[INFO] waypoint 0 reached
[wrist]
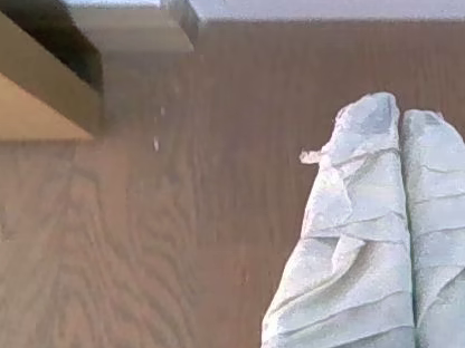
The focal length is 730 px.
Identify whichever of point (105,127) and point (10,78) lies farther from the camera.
point (105,127)

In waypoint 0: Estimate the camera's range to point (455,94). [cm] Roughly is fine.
67

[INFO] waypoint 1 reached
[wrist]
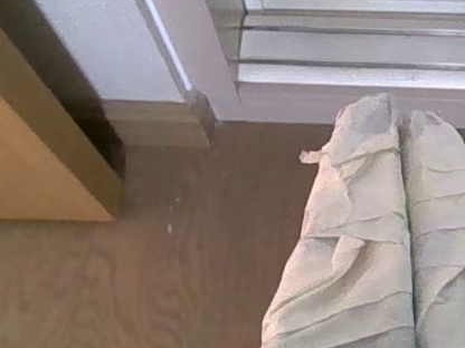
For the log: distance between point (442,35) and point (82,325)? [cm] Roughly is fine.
46

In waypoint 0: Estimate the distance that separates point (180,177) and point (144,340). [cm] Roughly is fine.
15

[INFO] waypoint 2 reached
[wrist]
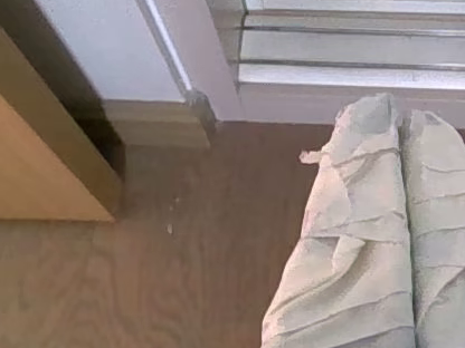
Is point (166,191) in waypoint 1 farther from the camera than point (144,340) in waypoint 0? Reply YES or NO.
YES.

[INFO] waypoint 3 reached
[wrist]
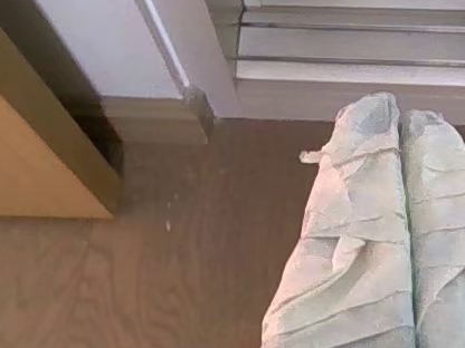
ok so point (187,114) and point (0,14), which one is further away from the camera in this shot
point (187,114)

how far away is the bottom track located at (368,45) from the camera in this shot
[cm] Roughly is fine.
72

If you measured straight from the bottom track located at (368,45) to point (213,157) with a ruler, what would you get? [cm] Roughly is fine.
21

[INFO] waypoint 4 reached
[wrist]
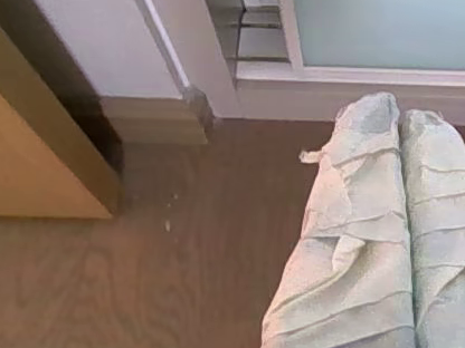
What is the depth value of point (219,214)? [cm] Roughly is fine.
76

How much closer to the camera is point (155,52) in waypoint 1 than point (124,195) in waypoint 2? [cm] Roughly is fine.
11

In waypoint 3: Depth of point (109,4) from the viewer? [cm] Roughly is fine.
63

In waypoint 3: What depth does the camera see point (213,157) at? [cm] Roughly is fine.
79

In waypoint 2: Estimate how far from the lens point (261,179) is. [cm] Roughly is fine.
77

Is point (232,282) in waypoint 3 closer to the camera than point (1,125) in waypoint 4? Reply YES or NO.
NO.

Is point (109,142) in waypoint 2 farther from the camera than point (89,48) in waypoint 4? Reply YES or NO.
YES.

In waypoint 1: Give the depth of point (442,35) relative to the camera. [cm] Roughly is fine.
71

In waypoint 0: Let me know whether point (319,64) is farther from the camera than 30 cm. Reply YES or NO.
YES.

